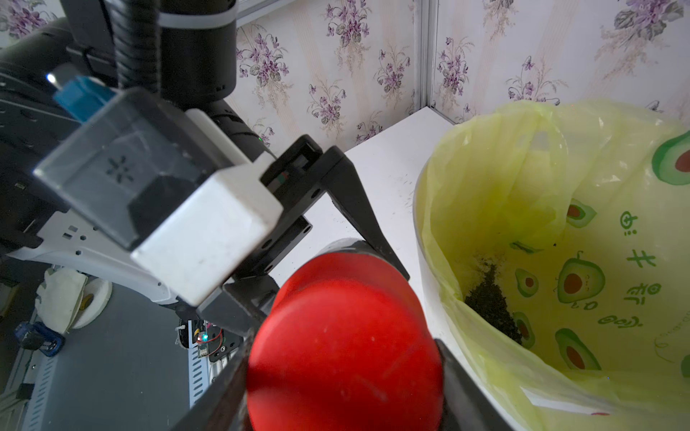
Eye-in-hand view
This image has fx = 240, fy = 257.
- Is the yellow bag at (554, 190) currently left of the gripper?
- No
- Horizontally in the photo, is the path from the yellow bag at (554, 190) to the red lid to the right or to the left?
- Left
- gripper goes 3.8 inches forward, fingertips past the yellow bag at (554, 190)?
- No
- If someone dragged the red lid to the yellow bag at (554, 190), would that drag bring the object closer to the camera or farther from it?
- Farther
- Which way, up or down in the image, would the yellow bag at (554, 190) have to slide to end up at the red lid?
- Down
